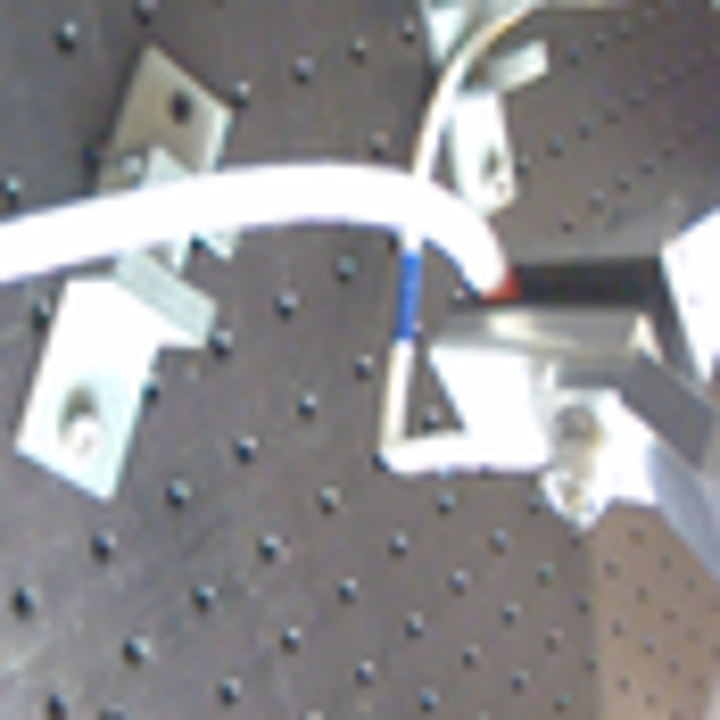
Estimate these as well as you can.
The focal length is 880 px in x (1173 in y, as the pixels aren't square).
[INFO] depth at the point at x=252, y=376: 26 cm
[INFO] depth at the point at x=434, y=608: 31 cm
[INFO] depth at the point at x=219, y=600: 25 cm
